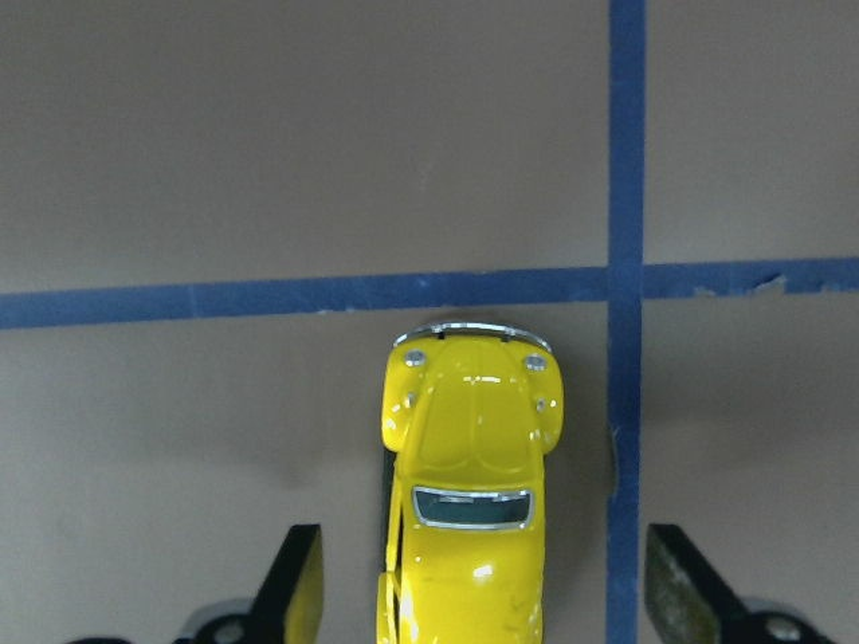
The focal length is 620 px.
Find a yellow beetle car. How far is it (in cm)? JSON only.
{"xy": [473, 401], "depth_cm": 15.3}
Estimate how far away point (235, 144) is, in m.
0.17
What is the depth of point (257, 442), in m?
0.18
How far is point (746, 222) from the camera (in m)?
0.18
